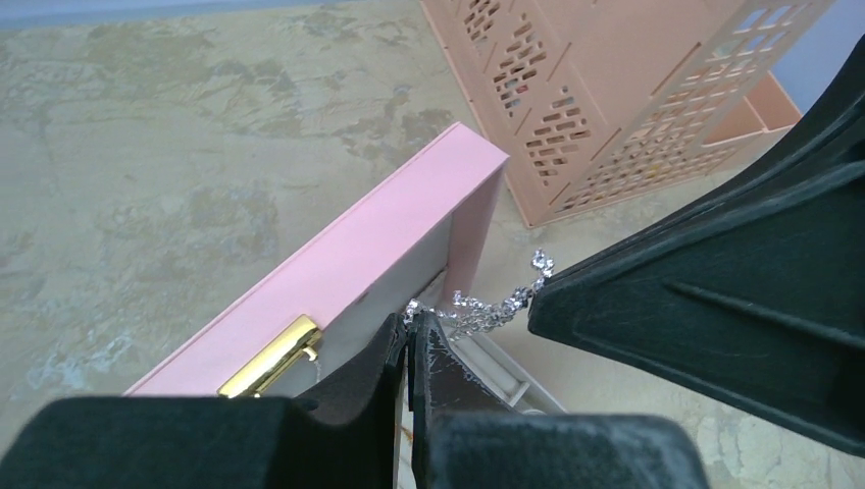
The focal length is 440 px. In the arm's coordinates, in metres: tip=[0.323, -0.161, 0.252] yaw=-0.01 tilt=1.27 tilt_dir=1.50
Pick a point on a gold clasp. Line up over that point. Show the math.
Gold clasp: pixel (296, 341)
Where the gripper would land: (374, 398)
Gap right in the picture ≈ -0.037 m
Gap up in the picture ≈ -0.010 m, after correcting for the viewing angle (in raw pixels, the point is above the landing spot)
Picture right, in the arm's axes = (cos(yaw), sin(yaw)) = (cos(-0.01), sin(-0.01)) = (1.000, -0.010)
Picture up, in the arm's axes = (-sin(yaw), cos(yaw)) = (0.010, 1.000)
Move = gap right * picture right + gap up * picture up = -0.037 * (1.000, -0.010) + (-0.010) * (0.010, 1.000) = (-0.037, -0.010) m
Target = tip + move = (0.323, -0.161) + (-0.037, -0.010) = (0.286, -0.171) m
Distance to move = sqrt((-0.037)^2 + (-0.010)^2) = 0.038 m
Lined up to begin with (within 0.02 m)? 0.038 >= 0.02, so no
